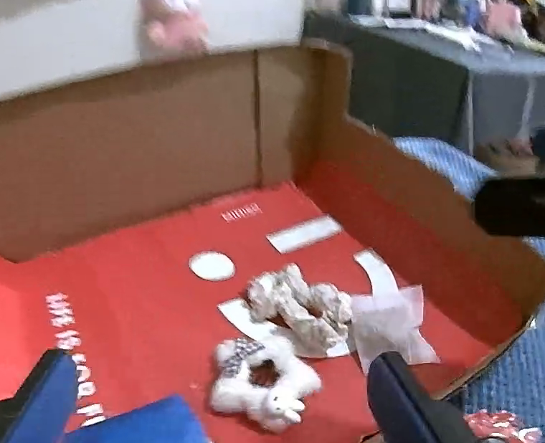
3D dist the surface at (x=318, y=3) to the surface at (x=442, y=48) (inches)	19.7
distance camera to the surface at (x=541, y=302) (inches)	9.5
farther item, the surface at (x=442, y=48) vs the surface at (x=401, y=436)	surface at (x=442, y=48)
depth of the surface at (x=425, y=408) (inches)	3.3
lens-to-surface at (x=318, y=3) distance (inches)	51.0
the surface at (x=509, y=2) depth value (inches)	54.4
